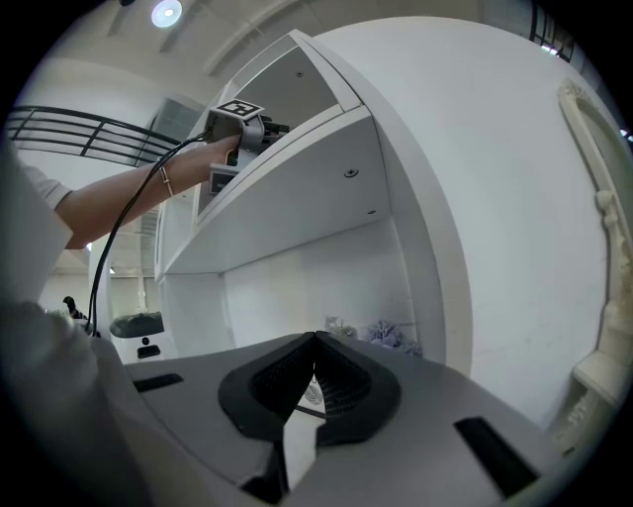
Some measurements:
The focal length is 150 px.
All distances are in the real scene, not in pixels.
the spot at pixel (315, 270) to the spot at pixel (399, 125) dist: 33.7 centimetres.
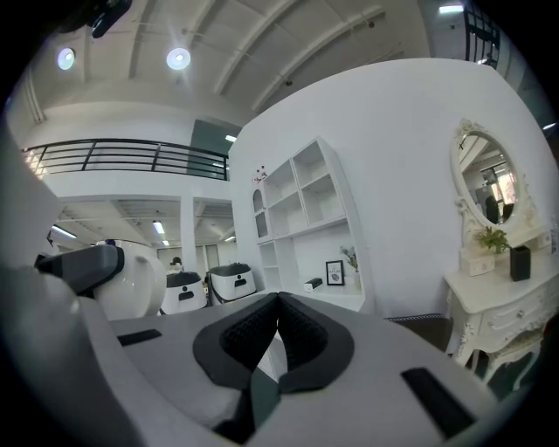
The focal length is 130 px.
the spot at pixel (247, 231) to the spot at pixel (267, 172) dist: 96.1 centimetres.
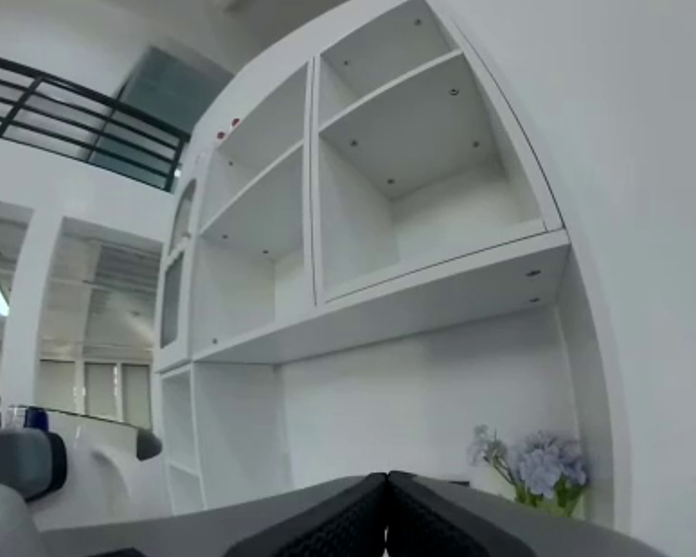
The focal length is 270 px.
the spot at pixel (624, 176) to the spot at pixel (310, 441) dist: 89.0 centimetres.
